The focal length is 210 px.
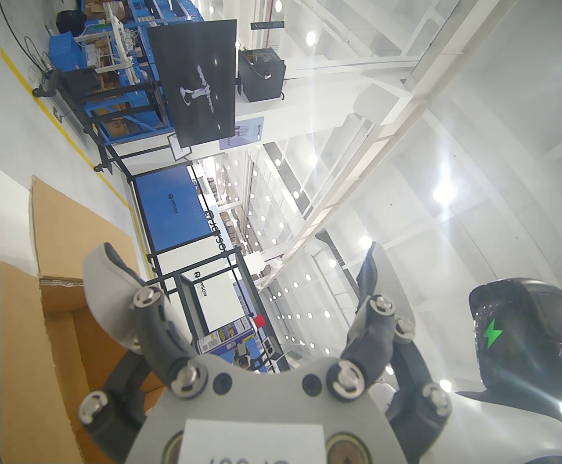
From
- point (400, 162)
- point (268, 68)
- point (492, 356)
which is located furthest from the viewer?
point (400, 162)

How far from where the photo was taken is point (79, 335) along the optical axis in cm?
42.7

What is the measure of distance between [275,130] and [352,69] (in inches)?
64.98

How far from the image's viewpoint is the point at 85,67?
7.416ft

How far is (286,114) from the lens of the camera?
3.64 meters

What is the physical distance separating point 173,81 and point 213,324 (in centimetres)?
298.4

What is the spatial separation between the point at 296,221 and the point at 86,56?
5.11 meters

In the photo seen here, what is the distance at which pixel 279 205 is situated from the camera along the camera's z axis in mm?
6101

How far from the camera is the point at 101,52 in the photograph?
93.60 inches

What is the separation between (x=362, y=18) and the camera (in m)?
3.71

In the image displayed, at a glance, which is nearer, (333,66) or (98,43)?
(98,43)

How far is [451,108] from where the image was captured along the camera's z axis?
366.8 cm

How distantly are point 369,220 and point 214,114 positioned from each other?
14.037 feet

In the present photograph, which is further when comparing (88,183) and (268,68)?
(268,68)

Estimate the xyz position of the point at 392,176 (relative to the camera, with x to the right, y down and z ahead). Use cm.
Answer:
(280.9, -134.7, 467.9)

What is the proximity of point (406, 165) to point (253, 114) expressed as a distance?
11.293 feet

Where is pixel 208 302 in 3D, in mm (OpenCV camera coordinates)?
(-884, 978, 3068)

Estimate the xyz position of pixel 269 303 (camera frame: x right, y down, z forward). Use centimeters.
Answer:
(3.9, 209.5, 651.2)

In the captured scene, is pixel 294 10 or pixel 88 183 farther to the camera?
pixel 294 10

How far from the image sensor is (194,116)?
2495 millimetres

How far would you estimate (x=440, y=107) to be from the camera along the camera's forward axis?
3.86 metres

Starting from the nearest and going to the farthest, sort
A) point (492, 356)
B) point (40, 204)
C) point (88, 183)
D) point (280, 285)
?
point (40, 204), point (492, 356), point (88, 183), point (280, 285)

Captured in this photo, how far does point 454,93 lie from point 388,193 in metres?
2.15
